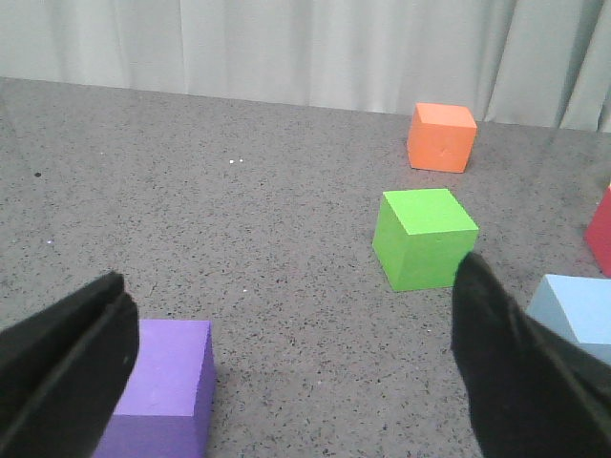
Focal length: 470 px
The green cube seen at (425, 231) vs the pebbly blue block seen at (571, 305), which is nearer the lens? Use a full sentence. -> Of the green cube seen at (425, 231) and the pebbly blue block seen at (571, 305), the one in front from the camera's view is the pebbly blue block.
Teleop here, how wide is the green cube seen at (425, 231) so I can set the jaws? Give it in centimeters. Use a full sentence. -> The span of the green cube seen at (425, 231) from edge to edge is 9.2 centimeters.
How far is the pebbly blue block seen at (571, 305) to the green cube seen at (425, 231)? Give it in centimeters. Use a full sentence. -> Measured in 3D, the distance from the pebbly blue block seen at (571, 305) to the green cube seen at (425, 231) is 10.7 centimeters.
